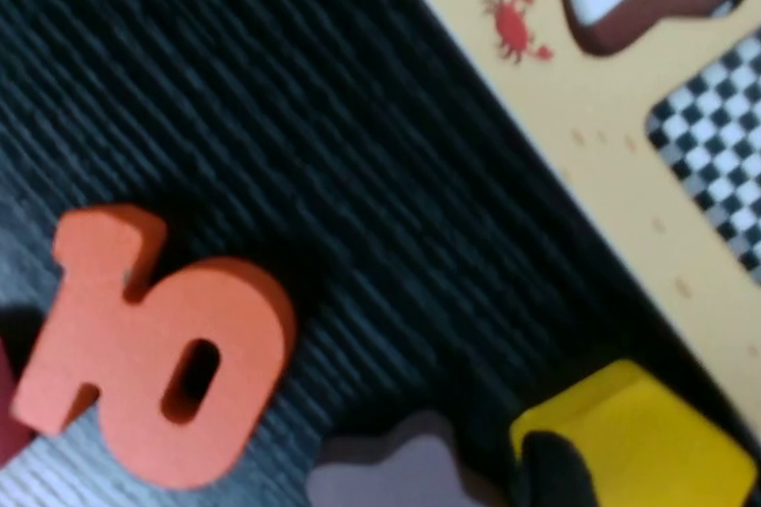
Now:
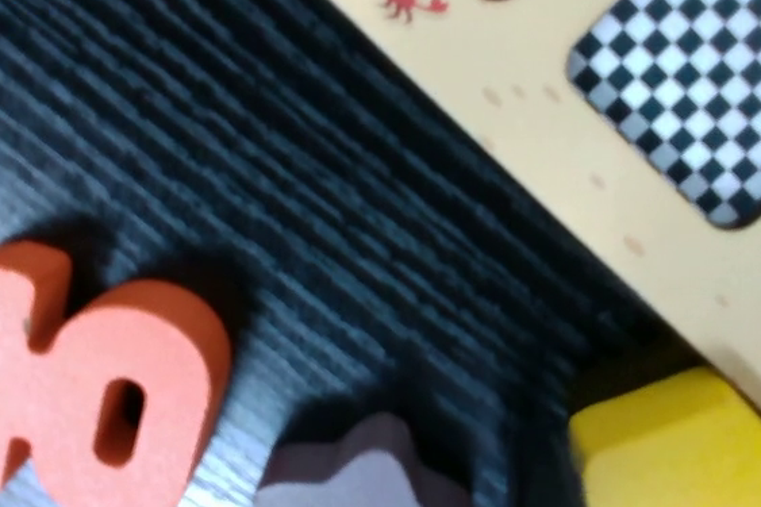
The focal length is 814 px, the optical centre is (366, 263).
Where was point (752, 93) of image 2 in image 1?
out of view
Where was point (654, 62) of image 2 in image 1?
[717, 134]
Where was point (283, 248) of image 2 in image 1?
[362, 247]
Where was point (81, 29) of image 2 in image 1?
[222, 24]
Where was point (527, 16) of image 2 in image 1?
[618, 76]
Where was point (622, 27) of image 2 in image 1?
[694, 99]
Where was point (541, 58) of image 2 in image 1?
[624, 113]
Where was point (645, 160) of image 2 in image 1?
[701, 215]
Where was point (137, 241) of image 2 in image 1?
[231, 221]
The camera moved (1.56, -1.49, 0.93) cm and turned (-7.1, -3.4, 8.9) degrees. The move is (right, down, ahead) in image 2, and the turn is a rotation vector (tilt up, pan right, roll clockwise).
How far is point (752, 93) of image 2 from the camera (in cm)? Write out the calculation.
Same point in image 1: out of view, so can't triangulate
Estimated depth ≈ 9.2 cm
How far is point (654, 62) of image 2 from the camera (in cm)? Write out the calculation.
Same point in image 1: (717, 134)
Lens distortion: small
Without the rotation = (717, 134) rotated by (7.1, 3.4, -8.9) degrees = (754, -38)
Parallax in x = 754 - 654 = 100 px
Pixels from centre = 754 - 366 = 388 px
Depth = (focal length * move right - pixels from centre * move ahead) / parallax = (814 * 1.56 - 388 * 0.93) / 100 = (1269.84 - 360.84) / 100 = 909 / 100 = 9.1 cm
